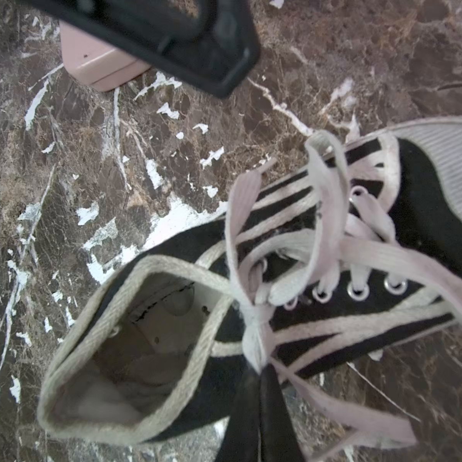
Q: Horizontally in the photo, is the path from the shoe to the pink case seen at column 102, row 66 to the right or to the left?
A: left
Q: In the image, should the pink case seen at column 102, row 66 move up or down to reach the shoe?
A: down
Q: Imagine the robot picked up the pink case seen at column 102, row 66 and placed it at the shoe. Would it have moved the object closer to the camera or farther from the camera?
A: closer
